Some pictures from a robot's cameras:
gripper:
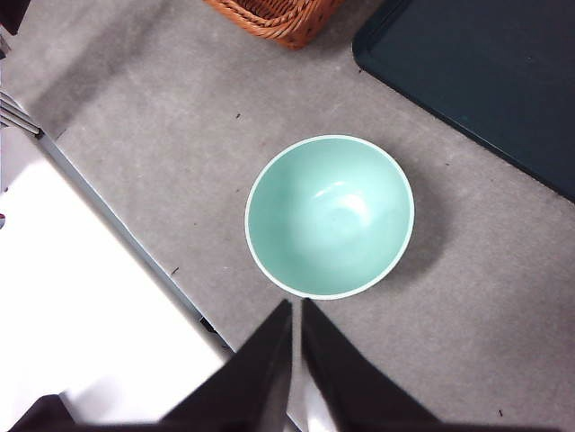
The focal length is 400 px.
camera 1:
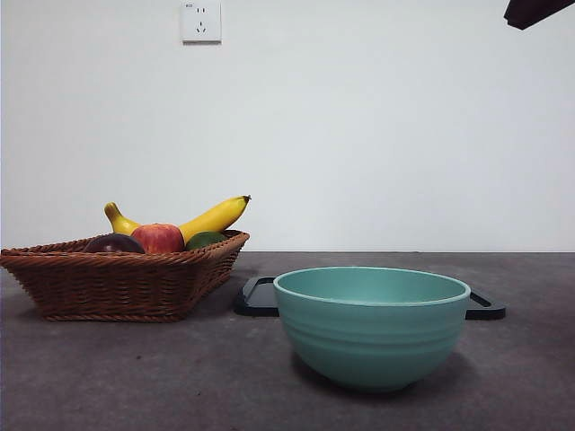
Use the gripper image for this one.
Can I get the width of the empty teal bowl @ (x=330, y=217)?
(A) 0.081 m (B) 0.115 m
B
